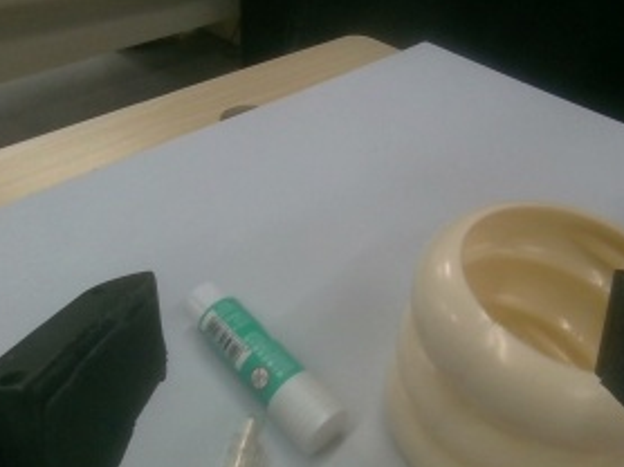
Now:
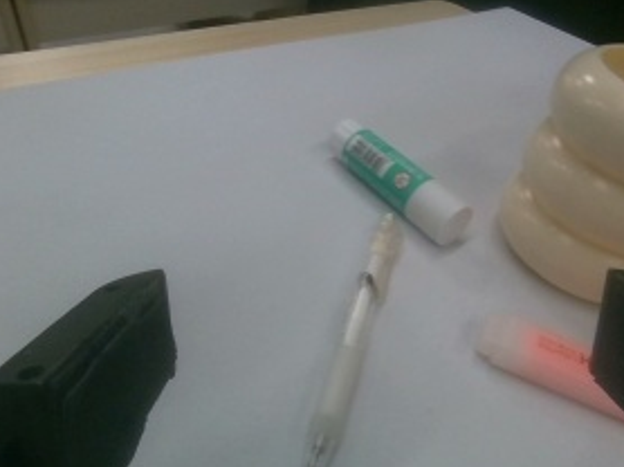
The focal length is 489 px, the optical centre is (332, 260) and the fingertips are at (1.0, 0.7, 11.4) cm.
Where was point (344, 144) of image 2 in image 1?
[198, 321]
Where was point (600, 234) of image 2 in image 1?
out of view
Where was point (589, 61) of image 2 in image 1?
[454, 239]
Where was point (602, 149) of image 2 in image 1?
[468, 389]
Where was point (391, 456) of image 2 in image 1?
out of view
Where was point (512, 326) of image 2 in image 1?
out of view
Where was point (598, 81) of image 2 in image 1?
[455, 278]
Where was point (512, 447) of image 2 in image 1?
out of view
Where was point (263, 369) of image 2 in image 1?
out of view
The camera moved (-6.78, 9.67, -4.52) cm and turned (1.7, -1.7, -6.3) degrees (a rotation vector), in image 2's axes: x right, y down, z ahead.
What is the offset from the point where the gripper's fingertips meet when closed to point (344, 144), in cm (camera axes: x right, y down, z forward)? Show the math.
Match in image 1: (198, 321)
Lens distortion: small
Corrected for the turn = (198, 321) rotated by (-1.7, 1.7, 6.3) degrees = (206, 321)
Disparity in y = 321 - 144 = 177 px
Pixels from centre = 321 - 260 = 61 px
Depth = (focal length × move down - pixels from centre × move ahead) / disparity = (489 × 9.67 - 61 × (-4.52)) / 177 = (4728.63 - (-275.72)) / 177 = 5004.35 / 177 = 28.3 cm
Right of the camera = (x - centre x) × depth / focal length = (344 - 332) × 28.3 / 489 = 0.7 cm
Down from the camera = (y - centre y) × depth / focal length = (144 - 260) × 28.3 / 489 = -6.7 cm
From the fingertips = (right, down, depth) - fingertips = (0.7, -6.7, 28.3) - (1.0, 0.7, 11.4) = (-0.3, -7.4, 16.9) cm
Would closing now pinch that exact spot? no
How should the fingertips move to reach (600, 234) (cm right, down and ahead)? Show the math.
Match in image 1: out of view, so can't triangulate
Depth by eye ≈ 21.4 cm
Right of the camera = (x - centre x) × depth / focal length = (600 - 332) × 21.4 / 489 = 11.7 cm
Down from the camera = (y - centre y) × depth / focal length = (234 - 260) × 21.4 / 489 = -1.1 cm
From the fingertips = (right, down, depth) - fingertips = (11.7, -1.1, 21.4) - (1.0, 0.7, 11.4) = (10.7, -1.8, 10.0) cm
Would closing now pinch that exact spot? no
